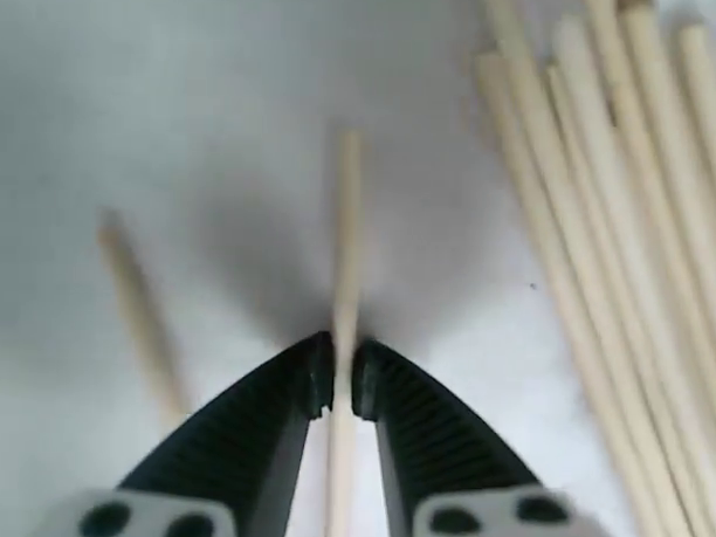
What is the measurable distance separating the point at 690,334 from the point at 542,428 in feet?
0.160

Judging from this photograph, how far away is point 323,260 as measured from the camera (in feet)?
0.466

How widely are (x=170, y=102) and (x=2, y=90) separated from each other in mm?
41

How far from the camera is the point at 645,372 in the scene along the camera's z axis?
0.471 feet

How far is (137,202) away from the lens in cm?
13.8

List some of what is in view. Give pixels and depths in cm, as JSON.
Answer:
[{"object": "loose chopstick", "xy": [140, 311], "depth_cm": 14.9}, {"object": "single chopstick", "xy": [348, 229], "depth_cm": 13.9}]

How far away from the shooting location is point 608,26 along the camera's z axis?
4.74 inches

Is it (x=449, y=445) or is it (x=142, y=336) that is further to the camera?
(x=142, y=336)

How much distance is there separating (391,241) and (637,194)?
0.062 m

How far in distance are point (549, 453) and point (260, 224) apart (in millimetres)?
110

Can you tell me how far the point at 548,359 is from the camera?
5.87 inches

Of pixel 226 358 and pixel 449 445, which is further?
pixel 226 358

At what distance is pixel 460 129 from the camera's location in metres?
0.129

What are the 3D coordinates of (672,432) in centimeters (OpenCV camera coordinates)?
(8.9, 4.6, 14.8)

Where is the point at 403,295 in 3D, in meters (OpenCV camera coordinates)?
(0.012, 0.007, 0.145)

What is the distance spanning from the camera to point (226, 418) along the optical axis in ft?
0.332

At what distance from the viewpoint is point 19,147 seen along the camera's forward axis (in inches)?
5.26
